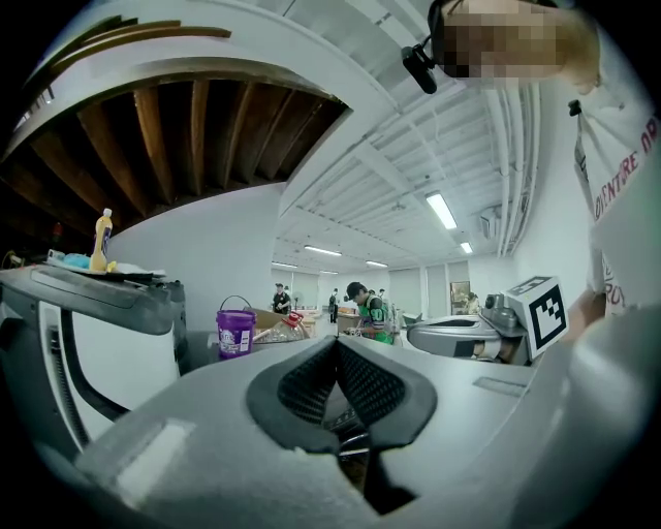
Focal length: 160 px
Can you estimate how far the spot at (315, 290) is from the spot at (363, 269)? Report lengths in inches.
Best guess: 81.8 inches.

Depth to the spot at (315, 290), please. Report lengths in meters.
I'd say 6.099 meters.

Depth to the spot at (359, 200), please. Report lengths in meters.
The spot at (359, 200) sits about 2.434 meters away.

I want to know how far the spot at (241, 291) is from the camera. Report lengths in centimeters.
The spot at (241, 291) sits about 150.5 centimeters away.

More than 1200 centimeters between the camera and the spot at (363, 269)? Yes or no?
No

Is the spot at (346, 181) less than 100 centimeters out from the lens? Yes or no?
No

